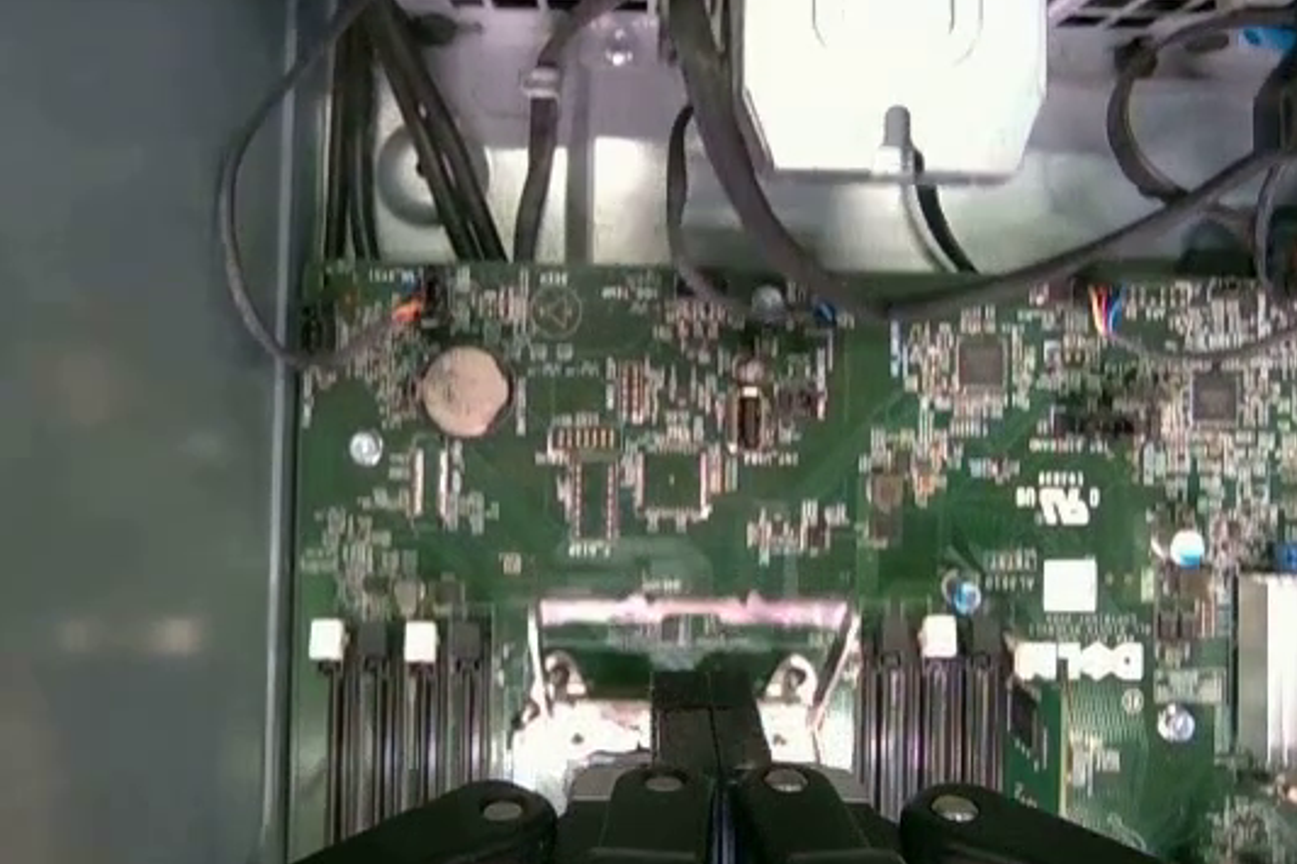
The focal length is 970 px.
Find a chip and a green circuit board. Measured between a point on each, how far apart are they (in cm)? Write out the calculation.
Chip: at (981, 361), depth: about 23.2 cm
Green circuit board: at (587, 466), depth: about 22.9 cm
Gap across the image: about 9.8 cm
Depth gap = 23.2 - 22.9 = 0.3 cm
Total distance = sqrt(gap across the image^2 + depth gap^2) = sqrt(9.8^2 + 0.3^2) = 9.8 cm
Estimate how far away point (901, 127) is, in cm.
15.1
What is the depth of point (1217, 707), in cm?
23.1
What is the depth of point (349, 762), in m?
0.222
